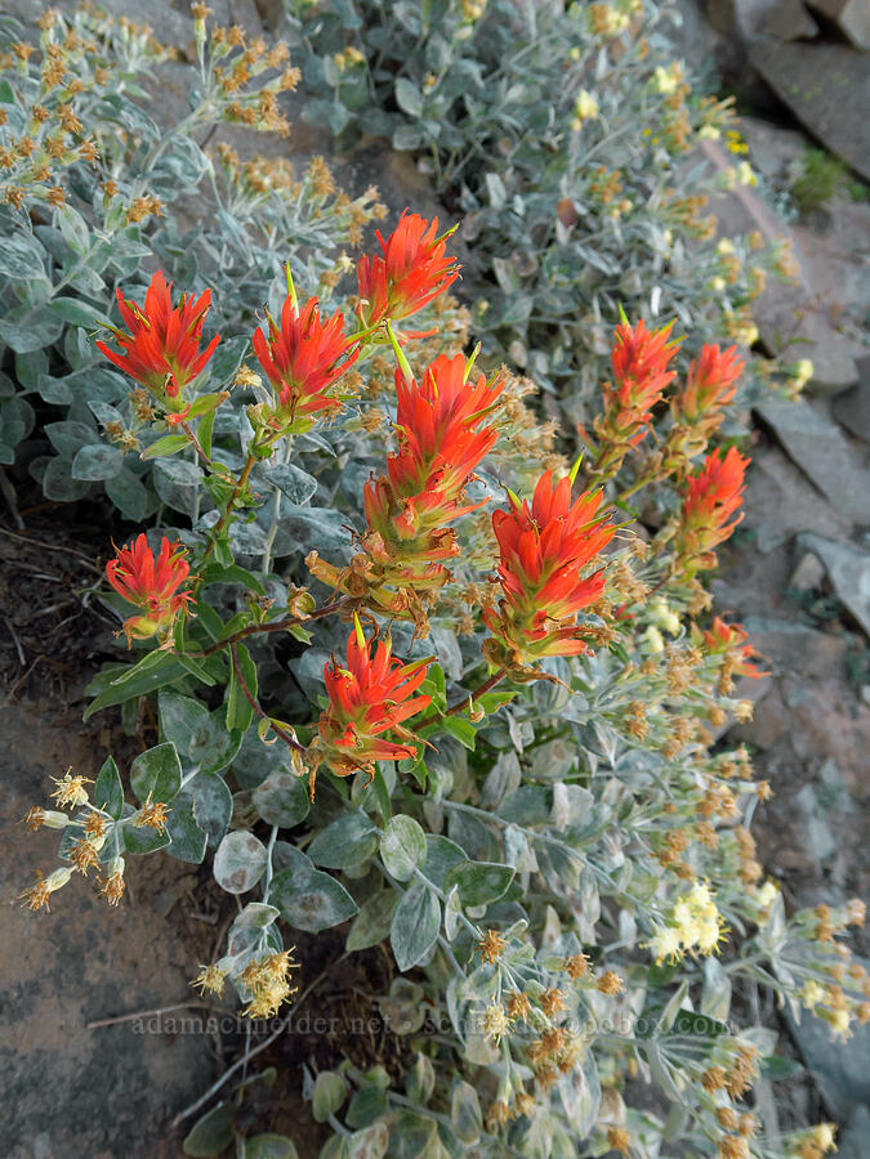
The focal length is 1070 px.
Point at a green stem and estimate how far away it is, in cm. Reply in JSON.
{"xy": [230, 505], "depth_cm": 44.1}
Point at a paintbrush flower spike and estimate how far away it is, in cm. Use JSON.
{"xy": [548, 569], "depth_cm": 38.0}
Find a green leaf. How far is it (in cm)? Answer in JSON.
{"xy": [137, 684], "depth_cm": 47.5}
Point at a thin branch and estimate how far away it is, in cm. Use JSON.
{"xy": [258, 1047], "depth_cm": 55.5}
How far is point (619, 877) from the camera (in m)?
0.56
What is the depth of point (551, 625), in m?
0.39
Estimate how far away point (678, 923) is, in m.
0.56
